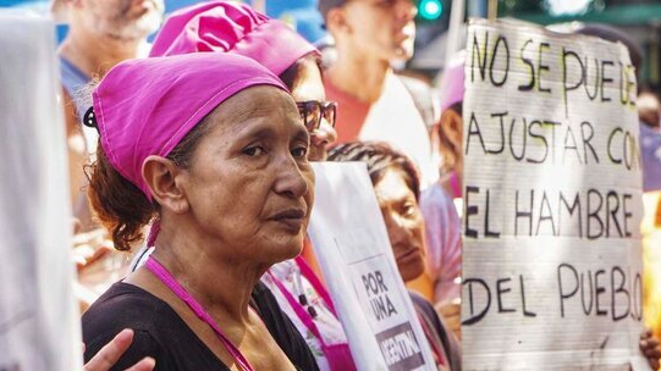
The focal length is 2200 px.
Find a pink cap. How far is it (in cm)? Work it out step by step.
Location: (164, 103)
Endpoints: (100, 137), (252, 61)
Size in the image = √((252 - 100)² + (137 - 61)²) = 170 px
True size ≈ 20.8 cm
Distance = focal length · true size / size in the image = 2200 · 20.8 / 170 = 269.2 cm
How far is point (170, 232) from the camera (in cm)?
271.1
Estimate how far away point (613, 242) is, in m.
3.61
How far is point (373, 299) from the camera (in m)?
3.04
